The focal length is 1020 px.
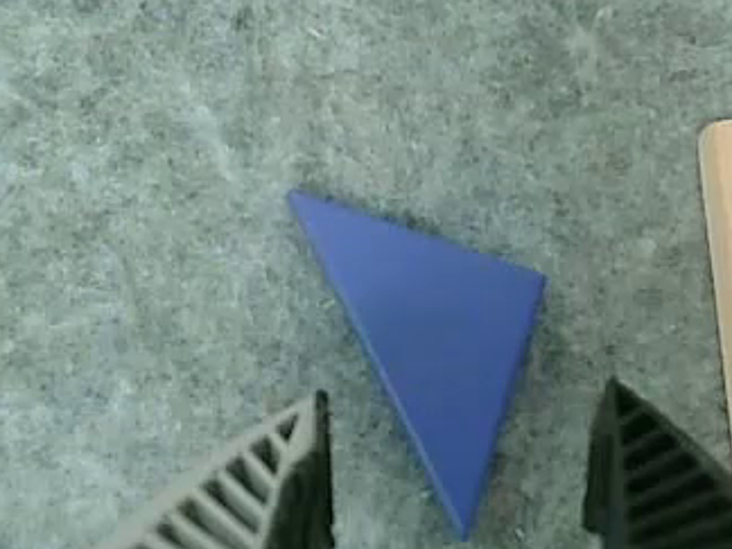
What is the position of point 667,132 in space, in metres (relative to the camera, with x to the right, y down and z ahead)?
(0.059, -0.028, 0.198)

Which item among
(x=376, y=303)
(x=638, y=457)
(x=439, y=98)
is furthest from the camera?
(x=439, y=98)

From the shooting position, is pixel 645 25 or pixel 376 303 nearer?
pixel 376 303

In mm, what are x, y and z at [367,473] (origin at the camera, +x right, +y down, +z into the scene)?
(0, 35, 177)

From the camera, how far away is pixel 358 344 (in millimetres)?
183

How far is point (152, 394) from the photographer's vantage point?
0.178m

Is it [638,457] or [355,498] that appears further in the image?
[355,498]

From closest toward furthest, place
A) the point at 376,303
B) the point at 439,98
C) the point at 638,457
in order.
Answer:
the point at 638,457 < the point at 376,303 < the point at 439,98

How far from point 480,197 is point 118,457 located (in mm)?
79

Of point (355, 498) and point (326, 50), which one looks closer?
point (355, 498)

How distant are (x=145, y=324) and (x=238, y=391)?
0.066 feet

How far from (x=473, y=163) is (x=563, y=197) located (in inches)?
0.73

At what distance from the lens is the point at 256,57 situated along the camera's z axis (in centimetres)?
19.5

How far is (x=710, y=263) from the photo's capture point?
0.630 ft

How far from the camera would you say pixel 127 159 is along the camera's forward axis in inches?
7.43

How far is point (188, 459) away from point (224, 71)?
0.072 m

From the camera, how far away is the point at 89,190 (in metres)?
0.187

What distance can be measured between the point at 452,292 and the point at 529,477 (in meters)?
0.036

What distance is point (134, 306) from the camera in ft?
0.596

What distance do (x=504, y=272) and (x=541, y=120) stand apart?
3.6cm

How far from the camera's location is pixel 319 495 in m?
0.122

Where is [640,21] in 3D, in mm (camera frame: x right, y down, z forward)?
(55, -51, 204)

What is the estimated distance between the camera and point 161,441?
0.578ft
